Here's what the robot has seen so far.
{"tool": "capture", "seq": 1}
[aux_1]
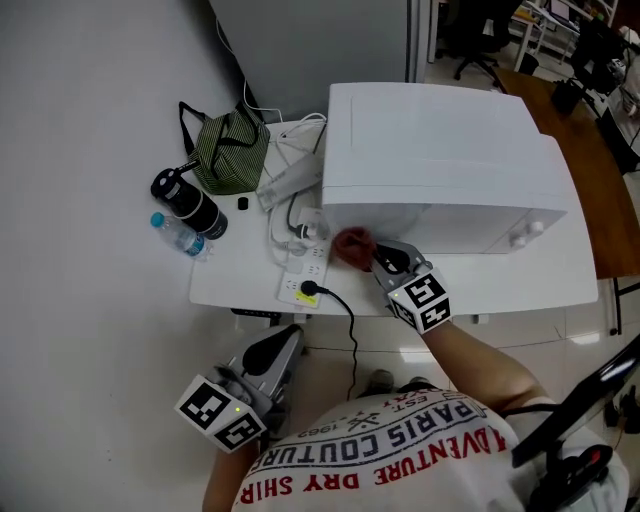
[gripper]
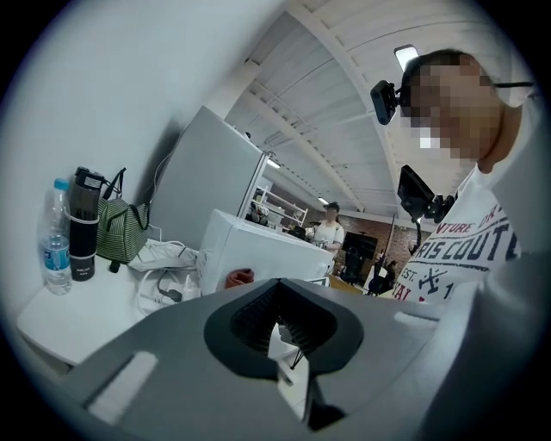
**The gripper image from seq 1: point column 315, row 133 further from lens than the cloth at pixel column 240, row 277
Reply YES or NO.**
YES

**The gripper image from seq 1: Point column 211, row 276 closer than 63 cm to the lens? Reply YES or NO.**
YES

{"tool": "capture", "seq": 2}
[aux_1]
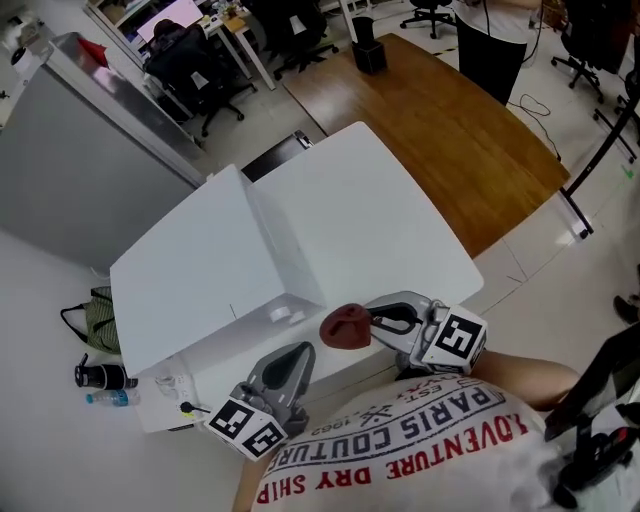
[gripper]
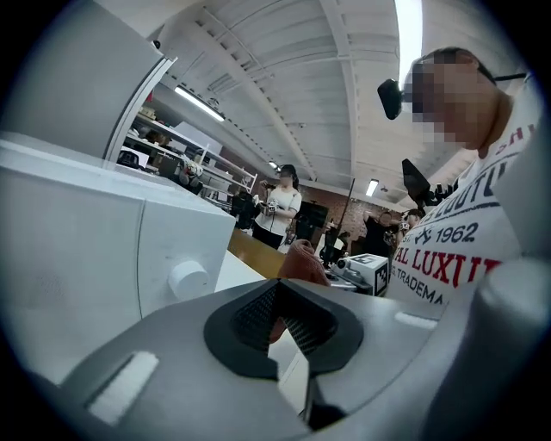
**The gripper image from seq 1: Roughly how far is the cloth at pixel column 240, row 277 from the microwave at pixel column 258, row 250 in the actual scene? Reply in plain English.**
The distance is about 8 cm.

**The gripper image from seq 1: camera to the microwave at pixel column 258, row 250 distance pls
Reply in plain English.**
About 32 cm.

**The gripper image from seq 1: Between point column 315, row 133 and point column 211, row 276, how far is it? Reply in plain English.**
About 261 cm, straight-line.

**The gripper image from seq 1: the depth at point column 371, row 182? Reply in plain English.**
It's roughly 299 cm from the lens.

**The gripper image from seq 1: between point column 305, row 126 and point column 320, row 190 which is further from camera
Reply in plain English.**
Point column 320, row 190 is the more distant one.

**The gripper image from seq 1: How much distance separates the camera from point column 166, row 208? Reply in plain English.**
Roughly 55 cm from the viewpoint.

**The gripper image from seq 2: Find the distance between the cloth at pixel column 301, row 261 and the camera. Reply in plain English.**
Roughly 15 cm.

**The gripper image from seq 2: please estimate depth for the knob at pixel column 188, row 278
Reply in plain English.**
Its depth is about 11 cm.

